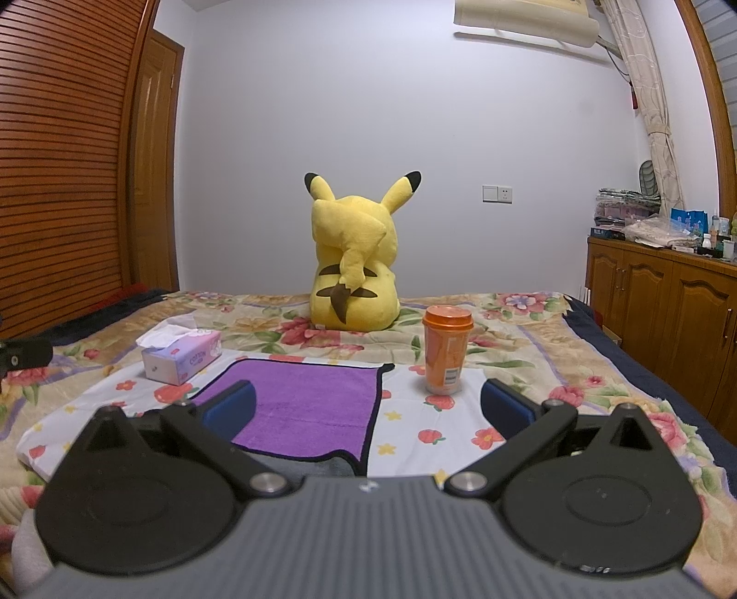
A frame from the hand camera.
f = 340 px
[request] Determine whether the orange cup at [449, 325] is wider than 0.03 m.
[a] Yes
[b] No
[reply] a
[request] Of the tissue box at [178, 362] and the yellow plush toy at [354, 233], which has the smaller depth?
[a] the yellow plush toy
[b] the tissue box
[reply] b
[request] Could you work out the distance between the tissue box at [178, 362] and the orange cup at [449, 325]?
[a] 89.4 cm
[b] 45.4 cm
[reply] b
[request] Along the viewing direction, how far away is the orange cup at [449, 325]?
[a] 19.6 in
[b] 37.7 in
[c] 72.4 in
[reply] a
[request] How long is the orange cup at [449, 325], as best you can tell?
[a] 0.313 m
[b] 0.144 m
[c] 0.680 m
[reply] b
